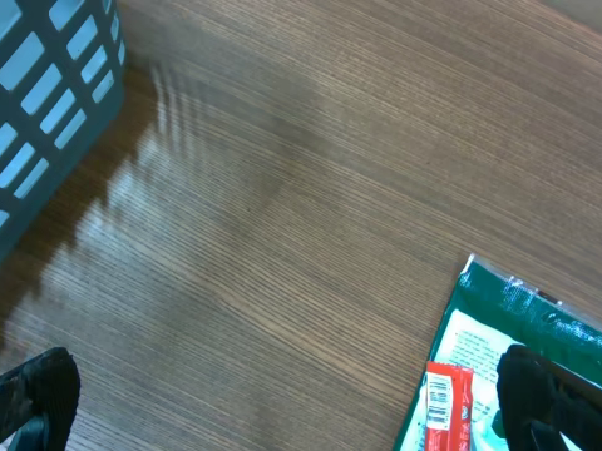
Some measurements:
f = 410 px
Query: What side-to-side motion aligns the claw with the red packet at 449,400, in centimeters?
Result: Right by 10.7 centimeters.
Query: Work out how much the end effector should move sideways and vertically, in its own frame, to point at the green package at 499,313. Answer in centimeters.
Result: Right by 15.1 centimeters and down by 11.4 centimeters.
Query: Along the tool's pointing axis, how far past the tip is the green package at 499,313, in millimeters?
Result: Approximately 165 millimeters.
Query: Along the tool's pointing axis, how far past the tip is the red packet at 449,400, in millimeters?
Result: Approximately 123 millimeters.
